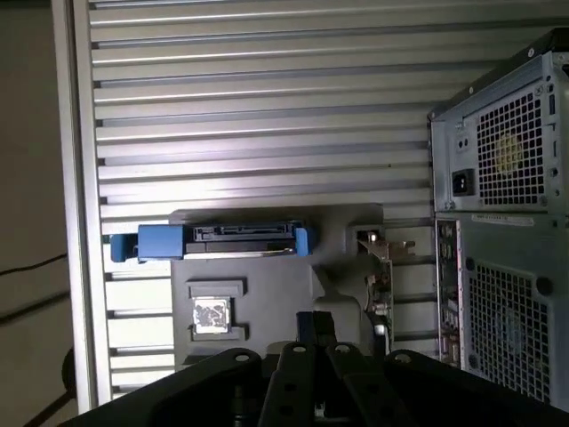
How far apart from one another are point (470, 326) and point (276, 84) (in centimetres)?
28.8

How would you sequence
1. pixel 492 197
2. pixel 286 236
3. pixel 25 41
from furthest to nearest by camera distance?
pixel 25 41 → pixel 492 197 → pixel 286 236

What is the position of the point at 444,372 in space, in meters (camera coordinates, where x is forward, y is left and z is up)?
(0.100, -0.046, -0.045)

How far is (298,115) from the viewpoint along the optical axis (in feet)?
1.178

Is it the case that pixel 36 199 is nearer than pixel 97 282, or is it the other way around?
pixel 97 282

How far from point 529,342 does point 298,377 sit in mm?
204

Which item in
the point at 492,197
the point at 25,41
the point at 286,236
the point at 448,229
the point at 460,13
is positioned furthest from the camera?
the point at 25,41

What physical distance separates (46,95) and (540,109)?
4.506ft

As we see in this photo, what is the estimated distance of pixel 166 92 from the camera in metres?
0.359

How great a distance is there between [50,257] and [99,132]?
1.032 metres

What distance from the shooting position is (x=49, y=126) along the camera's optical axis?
1.154 metres

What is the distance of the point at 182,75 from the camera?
14.10 inches

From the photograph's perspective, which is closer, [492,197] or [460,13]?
[492,197]

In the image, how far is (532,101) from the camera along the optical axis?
225 mm

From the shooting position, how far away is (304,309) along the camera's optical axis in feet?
1.164

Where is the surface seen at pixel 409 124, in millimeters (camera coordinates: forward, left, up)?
(359, -127, 95)

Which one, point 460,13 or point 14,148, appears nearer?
point 460,13

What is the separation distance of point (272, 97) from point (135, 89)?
141 millimetres

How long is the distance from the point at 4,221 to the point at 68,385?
594 millimetres

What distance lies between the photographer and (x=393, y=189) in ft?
1.184

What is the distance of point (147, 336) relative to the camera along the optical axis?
0.363 m

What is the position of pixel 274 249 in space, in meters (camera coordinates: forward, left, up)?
(0.206, 0.006, -0.019)

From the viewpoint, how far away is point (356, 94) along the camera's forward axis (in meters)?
0.358
